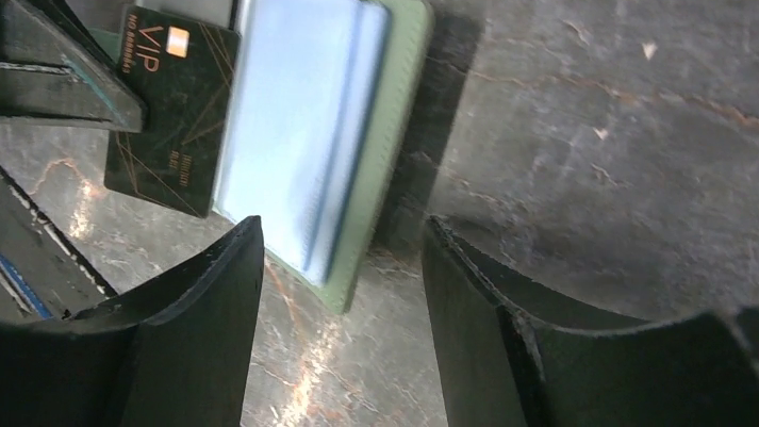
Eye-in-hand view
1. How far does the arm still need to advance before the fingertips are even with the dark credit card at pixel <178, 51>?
3.2 in.
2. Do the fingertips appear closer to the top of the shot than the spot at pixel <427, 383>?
Yes.
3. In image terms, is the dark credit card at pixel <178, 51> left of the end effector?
Yes.
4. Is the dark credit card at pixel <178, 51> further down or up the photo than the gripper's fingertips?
Up.
